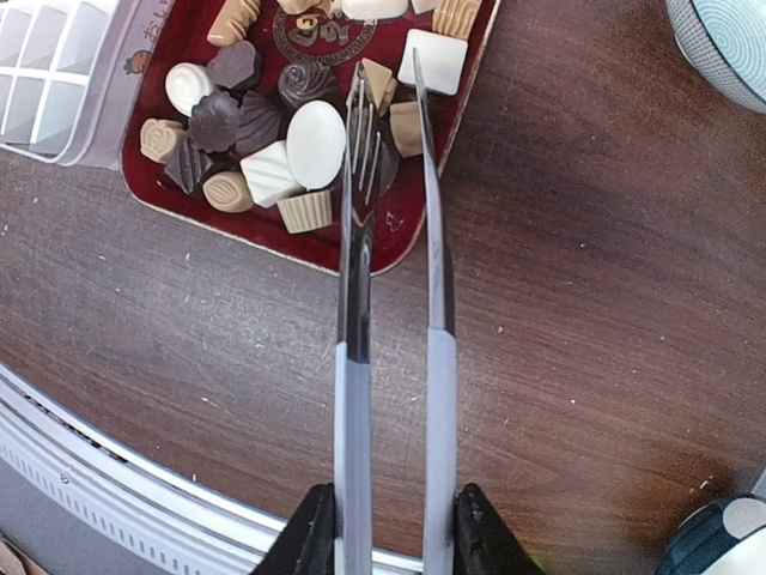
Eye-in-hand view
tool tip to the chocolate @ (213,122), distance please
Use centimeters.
17.5 centimeters

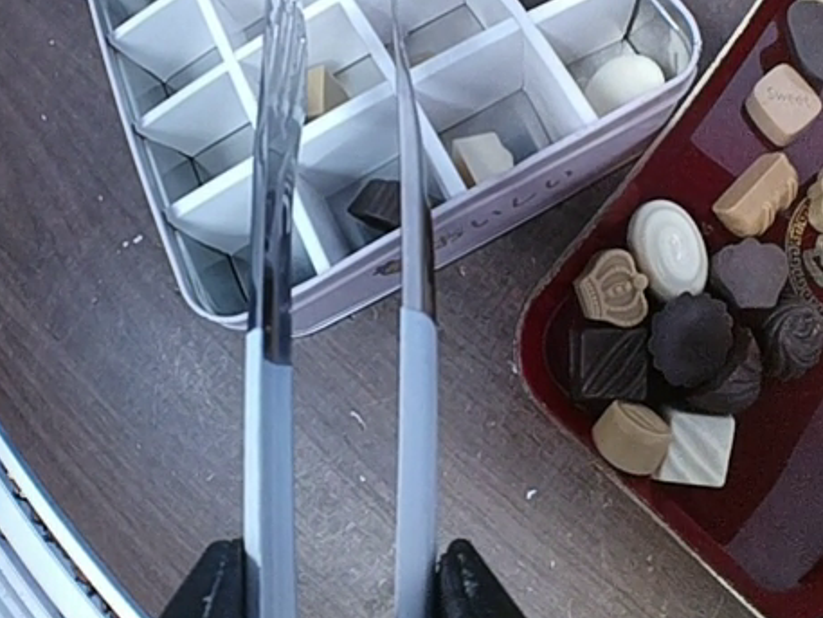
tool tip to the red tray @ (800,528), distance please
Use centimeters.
18.6 centimeters

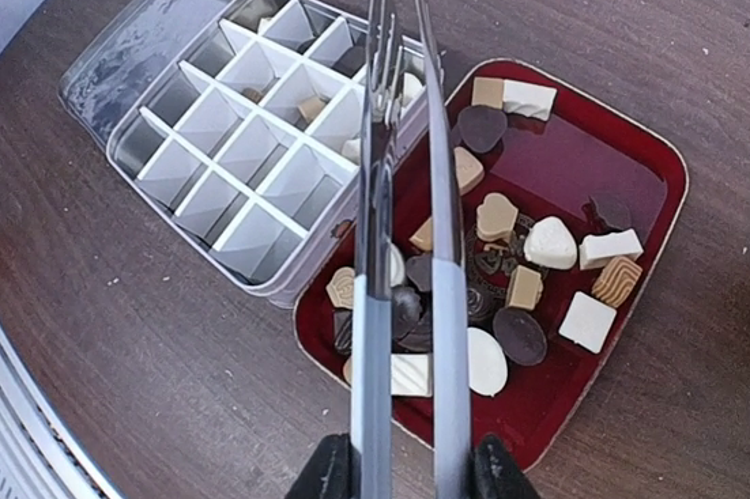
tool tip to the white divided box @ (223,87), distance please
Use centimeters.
27.2 centimeters

